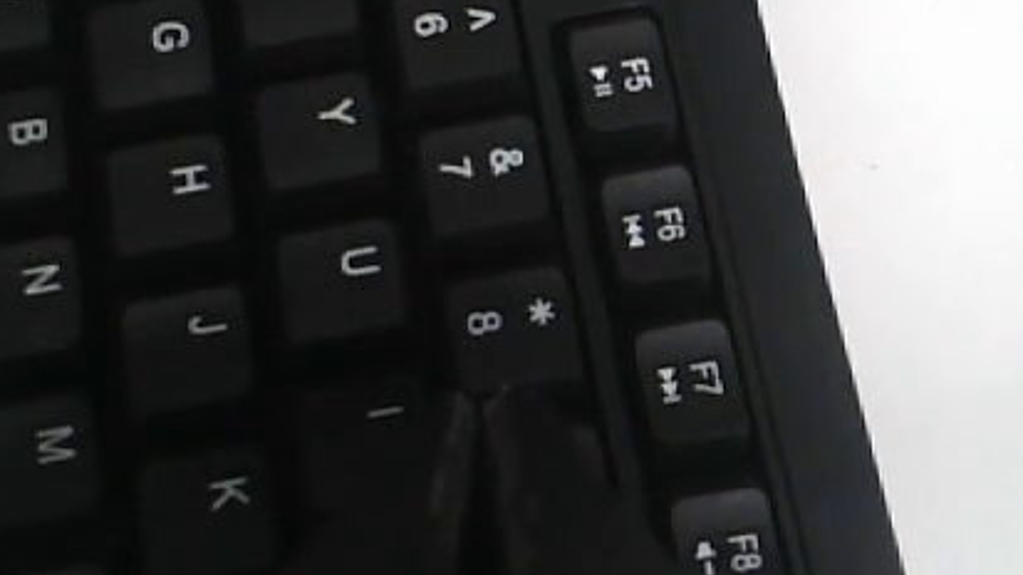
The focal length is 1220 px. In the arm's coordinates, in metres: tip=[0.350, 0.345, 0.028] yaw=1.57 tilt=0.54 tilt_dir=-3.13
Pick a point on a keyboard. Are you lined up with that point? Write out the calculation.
Keyboard: pixel (268, 70)
Spot straight below the gripper: (473, 529)
Offset right in the picture ≈ -0.026 m
Offset up in the picture ≈ 0.055 m
Picture right, in the arm's axes = (cos(yaw), sin(yaw)) = (cos(1.57), sin(1.57)) = (0.001, 1.000)
Picture up, in the arm's axes = (-sin(yaw), cos(yaw)) = (-1.000, 0.001)
Move = offset right * picture right + offset up * picture up = -0.026 * (0.001, 1.000) + 0.055 * (-1.000, 0.001) = (-0.055, -0.026) m
Target = tip + move = (0.350, 0.345) + (-0.055, -0.026) = (0.295, 0.319) m
Length of the move = sqrt((-0.055)^2 + (-0.026)^2) = 0.061 m
Lined up (within 0.02 m)? 0.061 >= 0.02, so no
